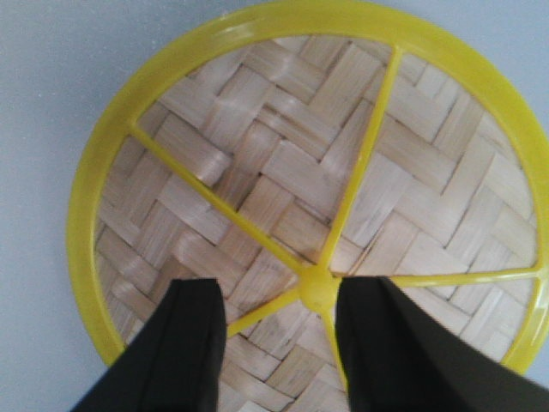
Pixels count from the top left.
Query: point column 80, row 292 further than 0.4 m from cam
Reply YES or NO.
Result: NO.
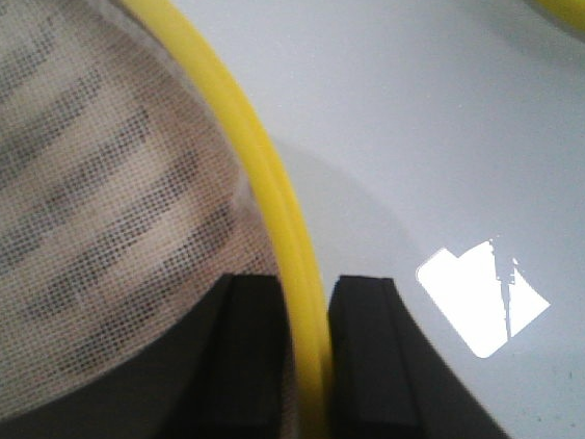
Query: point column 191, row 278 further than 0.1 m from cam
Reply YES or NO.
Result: YES.
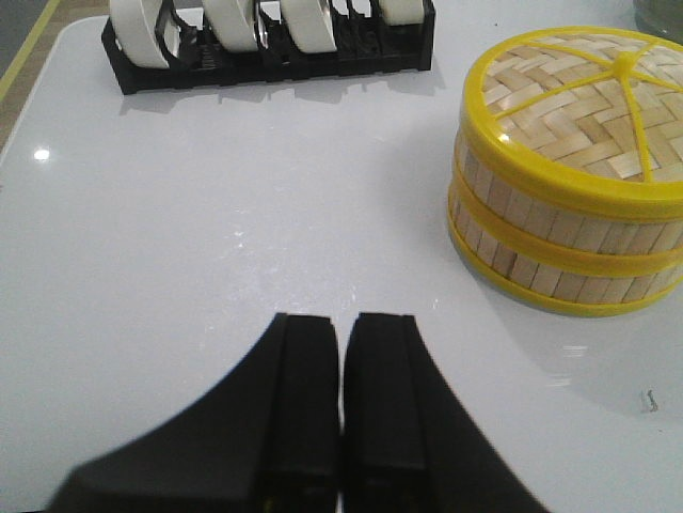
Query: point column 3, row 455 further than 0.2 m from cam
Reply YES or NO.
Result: YES.
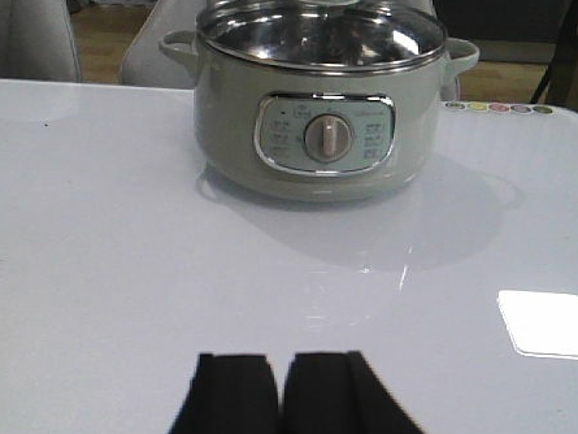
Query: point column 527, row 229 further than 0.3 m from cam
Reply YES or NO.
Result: YES.
